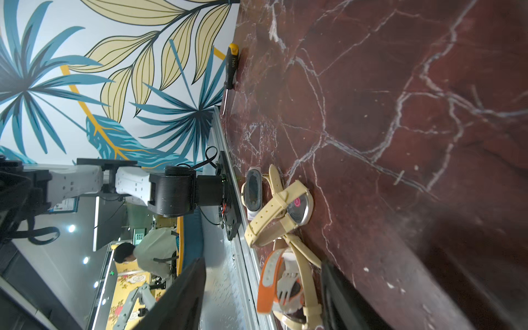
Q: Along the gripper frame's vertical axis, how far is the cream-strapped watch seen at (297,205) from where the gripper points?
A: Move the gripper 29 mm down.
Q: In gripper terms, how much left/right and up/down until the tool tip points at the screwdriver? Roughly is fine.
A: Approximately 63 mm left and 83 mm up.
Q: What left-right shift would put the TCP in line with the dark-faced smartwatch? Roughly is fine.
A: It comes to 8 mm left.
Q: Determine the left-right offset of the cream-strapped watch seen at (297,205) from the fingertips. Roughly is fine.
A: Best guess: 36 mm right.
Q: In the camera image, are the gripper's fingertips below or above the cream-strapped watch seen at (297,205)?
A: The gripper's fingertips appear below the cream-strapped watch seen at (297,205) in the camera image.
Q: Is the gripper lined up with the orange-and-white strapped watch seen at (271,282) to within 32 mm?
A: nope
